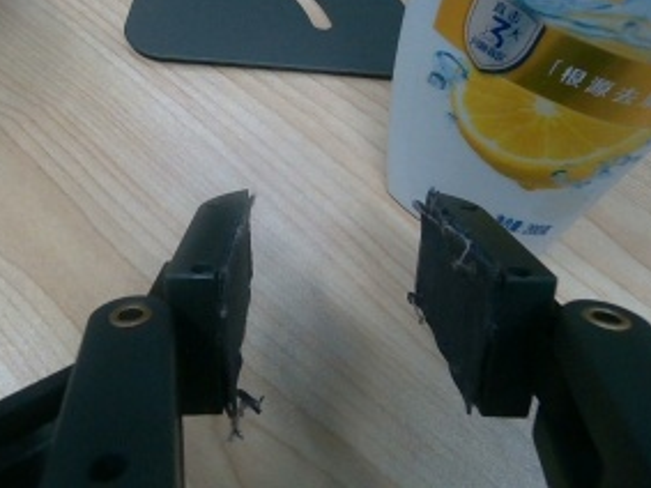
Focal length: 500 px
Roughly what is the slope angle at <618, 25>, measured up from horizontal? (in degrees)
About 86 degrees.
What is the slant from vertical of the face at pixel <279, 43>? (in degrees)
About 90 degrees.
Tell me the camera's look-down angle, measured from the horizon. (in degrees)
About 59 degrees.
